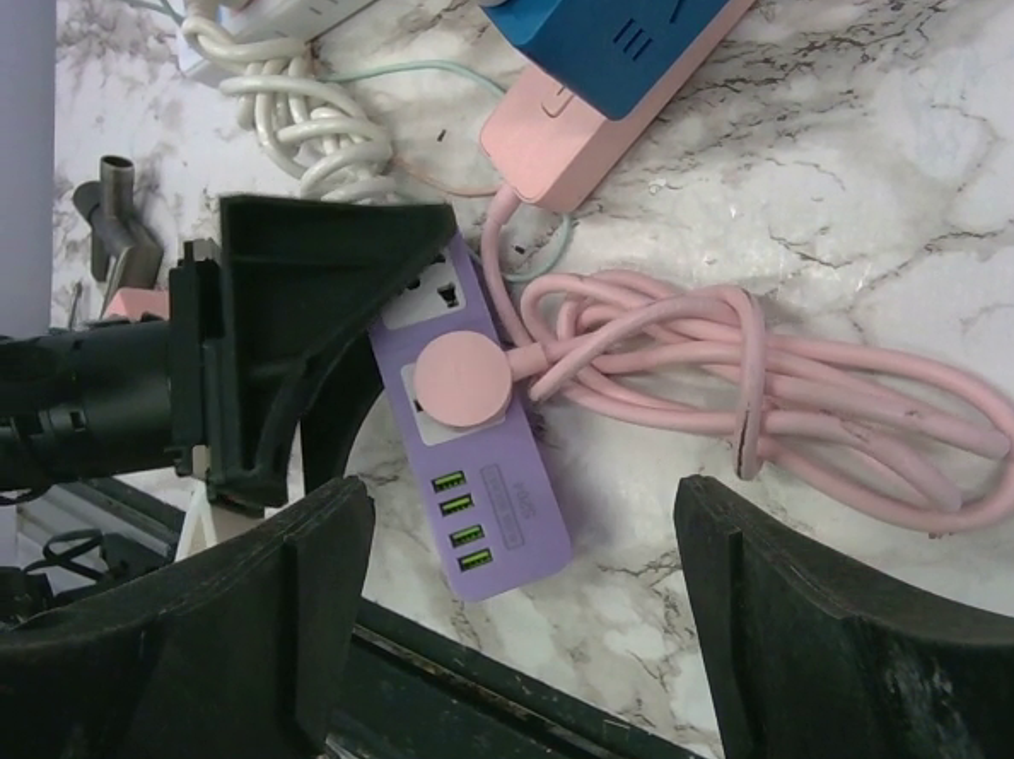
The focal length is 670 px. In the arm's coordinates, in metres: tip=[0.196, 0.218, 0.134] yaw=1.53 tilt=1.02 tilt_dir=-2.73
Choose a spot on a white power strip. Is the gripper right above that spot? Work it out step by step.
White power strip: at (251, 26)
Going straight down, the gripper lands at: (724, 458)
Error right in the image: about -0.230 m
Error up in the image: about 0.219 m
Image right, in the arm's axes = (cos(yaw), sin(yaw)) = (cos(1.53), sin(1.53)) = (0.041, 0.999)
Image up, in the arm's axes = (-sin(yaw), cos(yaw)) = (-0.999, 0.041)
Move = error right * image right + error up * image up = -0.230 * (0.041, 0.999) + 0.219 * (-0.999, 0.041) = (-0.228, -0.221) m
Target = tip + move = (0.196, 0.218) + (-0.228, -0.221) = (-0.032, -0.003) m
Length of the move = sqrt((-0.228)^2 + (-0.221)^2) = 0.318 m
Lined up (within 0.02 m)? 0.318 >= 0.02, so no
